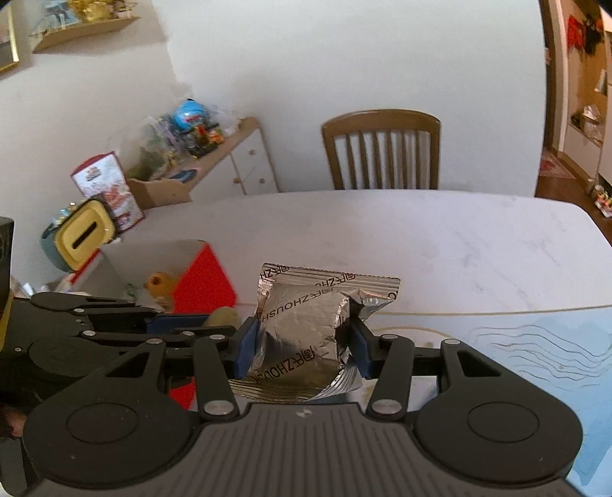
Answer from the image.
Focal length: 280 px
Comparing the surface at <373, 72> with the surface at <369, 174>, the object at greater depth is the surface at <369, 174>.
Of the two, the surface at <369, 78> and the surface at <118, 177>, the one nearest the camera is the surface at <118, 177>.
The distance from the camera to the surface at <450, 127> is 98.3 cm.
